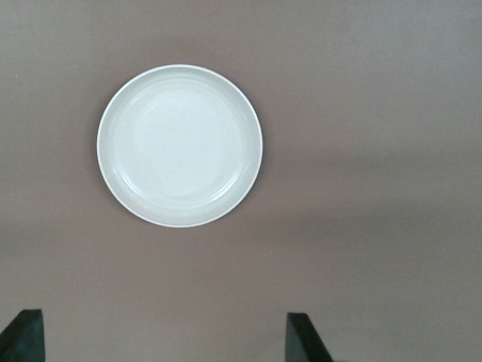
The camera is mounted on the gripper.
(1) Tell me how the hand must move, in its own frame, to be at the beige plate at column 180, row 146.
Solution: 4 millimetres to the left, then 49 millimetres up, then 359 millimetres forward
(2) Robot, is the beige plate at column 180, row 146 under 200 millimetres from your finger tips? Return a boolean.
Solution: false
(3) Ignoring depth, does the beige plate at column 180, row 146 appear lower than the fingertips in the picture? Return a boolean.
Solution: false
